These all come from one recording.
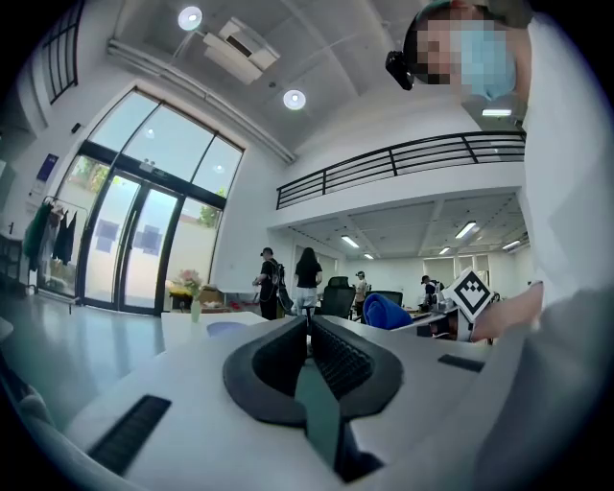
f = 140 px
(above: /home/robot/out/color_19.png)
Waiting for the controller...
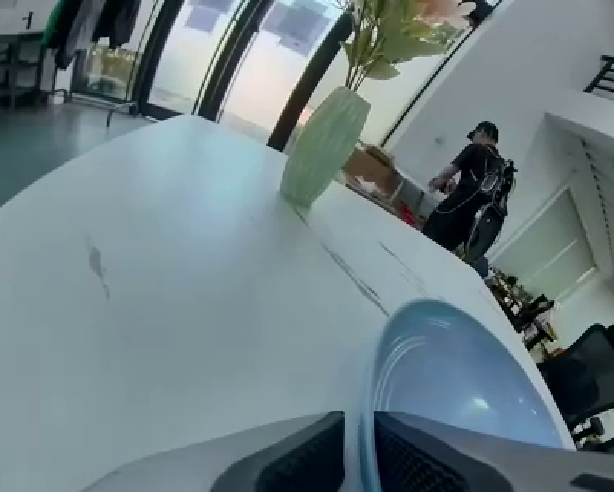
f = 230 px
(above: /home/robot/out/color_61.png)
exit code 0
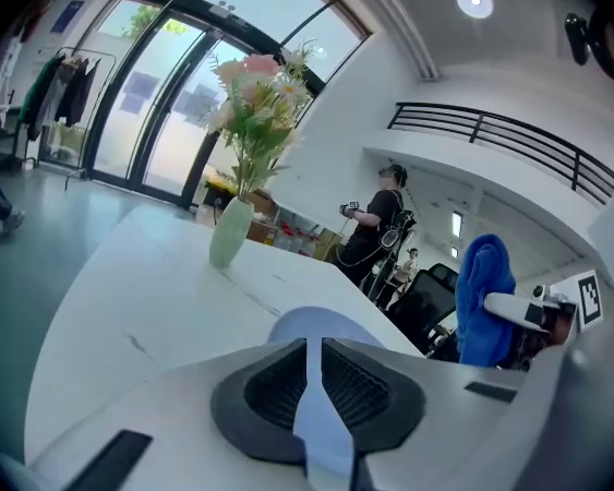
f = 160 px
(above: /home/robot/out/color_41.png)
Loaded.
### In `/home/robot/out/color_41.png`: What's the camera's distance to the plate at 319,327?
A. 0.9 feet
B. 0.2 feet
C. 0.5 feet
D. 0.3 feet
A

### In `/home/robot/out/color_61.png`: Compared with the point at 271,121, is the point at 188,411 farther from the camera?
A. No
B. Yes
A

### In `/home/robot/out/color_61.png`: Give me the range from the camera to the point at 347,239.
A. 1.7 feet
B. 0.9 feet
B

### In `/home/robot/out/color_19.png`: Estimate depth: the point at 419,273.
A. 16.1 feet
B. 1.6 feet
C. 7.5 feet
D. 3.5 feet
A

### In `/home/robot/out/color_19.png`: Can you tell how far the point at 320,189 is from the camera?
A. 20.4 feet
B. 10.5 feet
B

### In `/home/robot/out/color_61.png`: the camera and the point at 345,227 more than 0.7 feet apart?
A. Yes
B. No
A

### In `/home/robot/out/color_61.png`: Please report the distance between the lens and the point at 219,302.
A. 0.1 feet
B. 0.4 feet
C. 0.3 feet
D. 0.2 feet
B

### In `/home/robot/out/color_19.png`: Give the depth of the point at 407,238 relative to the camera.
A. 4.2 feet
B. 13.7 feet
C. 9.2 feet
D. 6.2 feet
B

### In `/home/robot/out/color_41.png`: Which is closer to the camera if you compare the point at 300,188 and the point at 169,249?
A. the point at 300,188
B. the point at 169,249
B

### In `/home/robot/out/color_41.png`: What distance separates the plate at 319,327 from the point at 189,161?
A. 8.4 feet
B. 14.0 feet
A

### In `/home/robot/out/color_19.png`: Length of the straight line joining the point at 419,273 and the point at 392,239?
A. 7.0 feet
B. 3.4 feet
A

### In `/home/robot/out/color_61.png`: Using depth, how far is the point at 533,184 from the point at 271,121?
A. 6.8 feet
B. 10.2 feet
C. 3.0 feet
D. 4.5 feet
B

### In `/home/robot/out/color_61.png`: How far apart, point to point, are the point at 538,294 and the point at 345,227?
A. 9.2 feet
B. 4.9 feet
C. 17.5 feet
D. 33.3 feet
C

